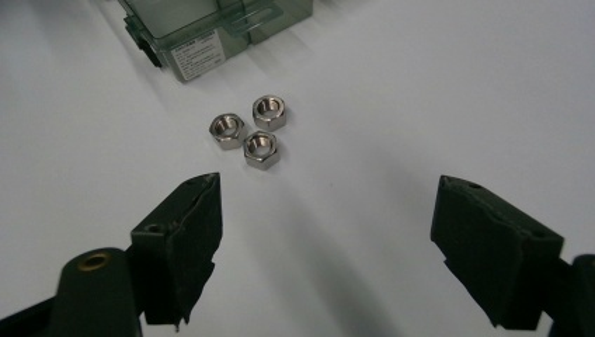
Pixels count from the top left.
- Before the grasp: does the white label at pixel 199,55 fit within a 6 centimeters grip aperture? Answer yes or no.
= yes
